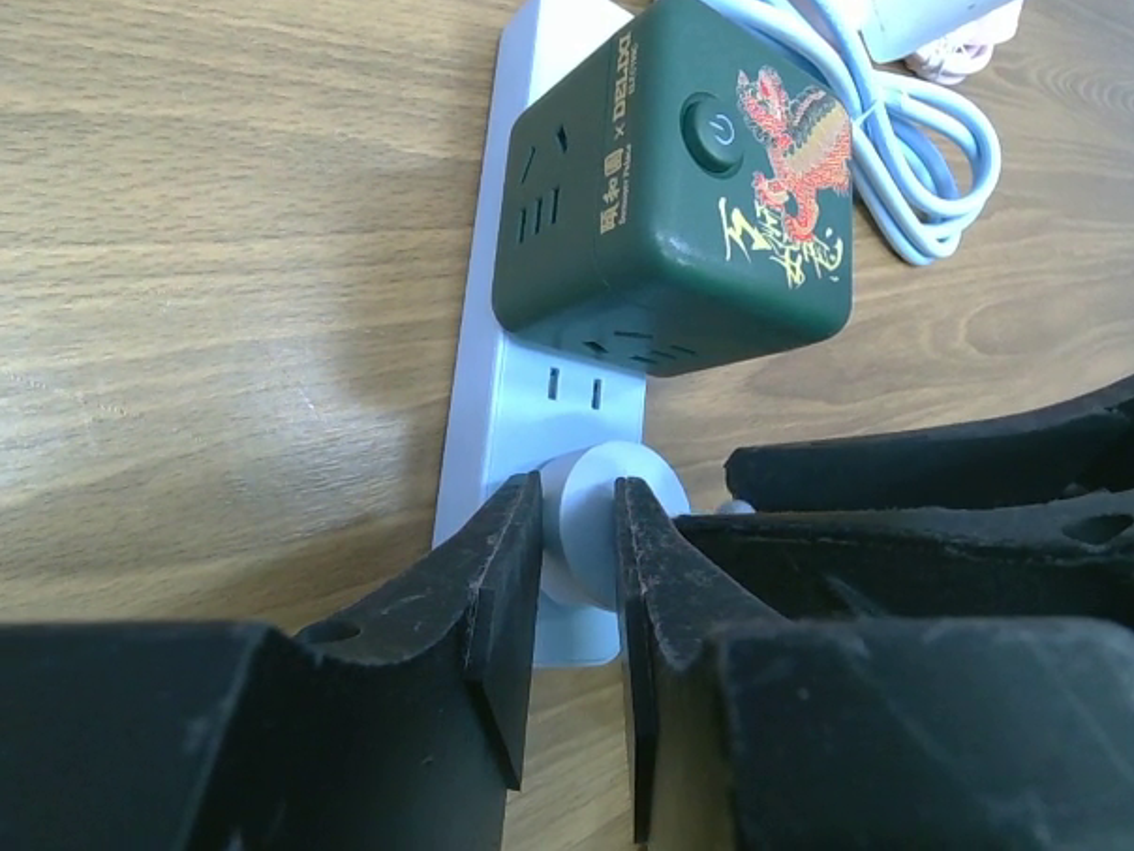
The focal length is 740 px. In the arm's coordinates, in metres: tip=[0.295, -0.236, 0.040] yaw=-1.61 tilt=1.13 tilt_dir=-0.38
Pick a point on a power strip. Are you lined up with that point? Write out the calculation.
Power strip: pixel (485, 419)
Going straight down, the gripper lands at: (476, 494)
Gap right in the picture ~ -0.010 m
Gap up in the picture ~ 0.016 m
Picture right, in the arm's axes = (cos(yaw), sin(yaw)) = (cos(-1.61), sin(-1.61)) = (-0.039, -0.999)
Picture up, in the arm's axes = (-sin(yaw), cos(yaw)) = (0.999, -0.039)
Move = gap right * picture right + gap up * picture up = -0.010 * (-0.039, -0.999) + 0.016 * (0.999, -0.039) = (0.016, 0.009) m
Goal = tip + move = (0.295, -0.236) + (0.016, 0.009) = (0.311, -0.227) m
Length of the move = sqrt(0.016**2 + 0.009**2) = 0.018 m
Lined up (within 0.02 m)? 0.018 < 0.02, so yes
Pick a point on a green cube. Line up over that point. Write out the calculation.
Green cube: pixel (686, 175)
Going straight down, the gripper lands at: (476, 494)
Gap right in the picture ~ -0.004 m
Gap up in the picture ~ 0.052 m
Picture right, in the arm's axes = (cos(yaw), sin(yaw)) = (cos(-1.61), sin(-1.61)) = (-0.039, -0.999)
Picture up, in the arm's axes = (-sin(yaw), cos(yaw)) = (0.999, -0.039)
Move = gap right * picture right + gap up * picture up = -0.004 * (-0.039, -0.999) + 0.052 * (0.999, -0.039) = (0.052, 0.002) m
Goal = tip + move = (0.295, -0.236) + (0.052, 0.002) = (0.347, -0.234) m
Length of the move = sqrt(0.052**2 + 0.002**2) = 0.052 m
Lined up before the move (within 0.02 m)? 0.052 >= 0.02, so no
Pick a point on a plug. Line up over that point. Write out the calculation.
Plug: pixel (573, 519)
Going straight down, the gripper lands at: (476, 494)
Gap right in the picture ~ -0.002 m
Gap up in the picture ~ -0.006 m
Picture right, in the arm's axes = (cos(yaw), sin(yaw)) = (cos(-1.61), sin(-1.61)) = (-0.039, -0.999)
Picture up, in the arm's axes = (-sin(yaw), cos(yaw)) = (0.999, -0.039)
Move = gap right * picture right + gap up * picture up = -0.002 * (-0.039, -0.999) + (-0.006) * (0.999, -0.039) = (-0.006, 0.002) m
Goal = tip + move = (0.295, -0.236) + (-0.006, 0.002) = (0.289, -0.234) m
Length of the move = sqrt((-0.006)**2 + 0.002**2) = 0.006 m
Lined up before the move (within 0.02 m)? 0.006 < 0.02, so yes
